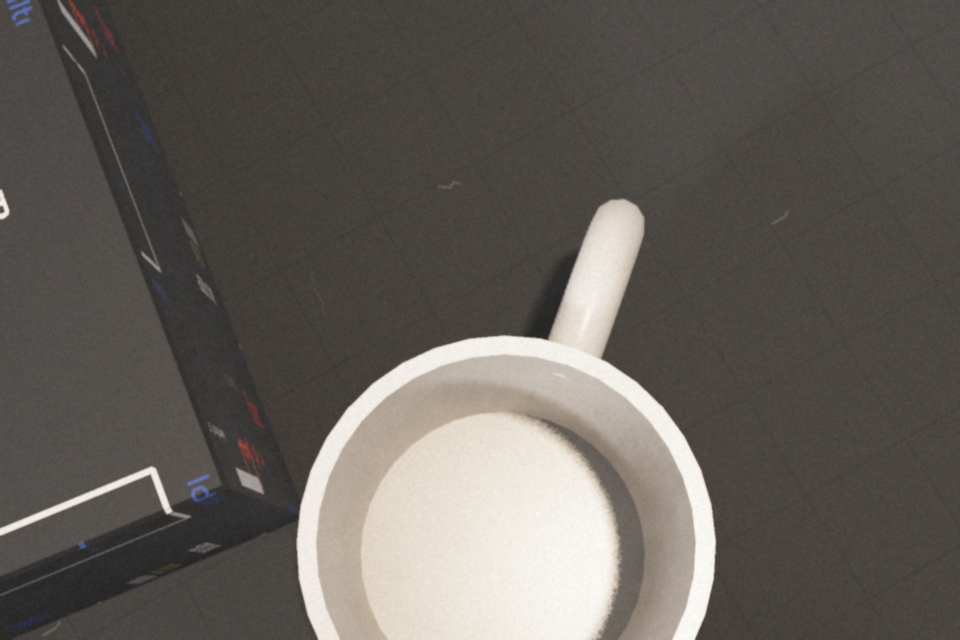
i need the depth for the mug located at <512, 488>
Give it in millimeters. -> 314
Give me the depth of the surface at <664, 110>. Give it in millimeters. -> 334
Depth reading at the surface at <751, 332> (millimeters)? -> 324
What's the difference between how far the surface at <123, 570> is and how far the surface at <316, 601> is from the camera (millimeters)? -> 42
